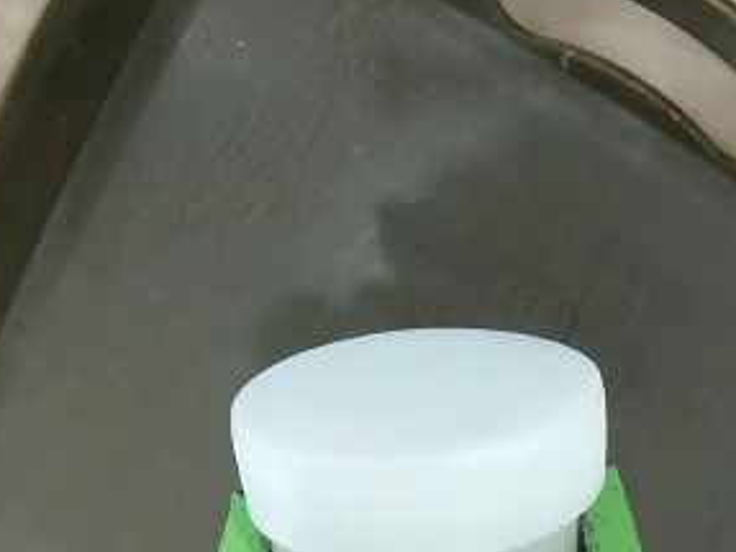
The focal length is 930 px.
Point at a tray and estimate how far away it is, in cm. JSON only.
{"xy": [280, 132], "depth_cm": 24.2}
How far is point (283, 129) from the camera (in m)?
0.242
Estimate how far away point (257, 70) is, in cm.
23.9
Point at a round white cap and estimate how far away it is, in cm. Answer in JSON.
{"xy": [396, 448], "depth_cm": 11.7}
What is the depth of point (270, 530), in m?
0.126
